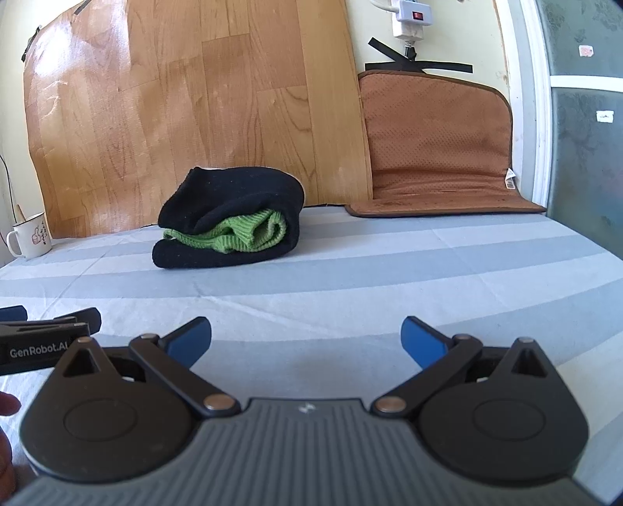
Checking: how far is the point at (212,459) from the point at (132,194), in m? A rough figure will do. Answer in a sentence. Measured in 3D, the distance from the point at (212,459) to the point at (132,194) is 0.59 m.
Compute the norm of the vector from the point at (445,425) to the point at (131,454). Answer in m. A rough figure will do. Answer in a sentence. The distance of the point at (445,425) from the point at (131,454) is about 0.06 m.
Find the distance between the point at (534,318) and the point at (284,18). Answer in m. A rough figure will do. Reply in plain English. Straight-line distance, the point at (534,318) to the point at (284,18): 0.55 m.
Is the point at (132,194) nearer the camera than the point at (212,459), or is it the reverse? Answer in a sentence. Of the point at (132,194) and the point at (212,459), nearest the camera position is the point at (212,459).
How far does the camera sit from the point at (445,425), in m? A rough figure will do. Answer in a sentence. The point at (445,425) is at a depth of 0.05 m.
Looking from the camera, how much further away is the point at (284,18) than the point at (180,388), in m? A rough figure will do. Answer in a sentence. The extra depth of the point at (284,18) over the point at (180,388) is 0.33 m.
Depth estimate for the point at (534,318), please. Answer in m. A rough figure will do. Answer in a sentence. From the viewpoint of this photo, the point at (534,318) is 0.17 m away.
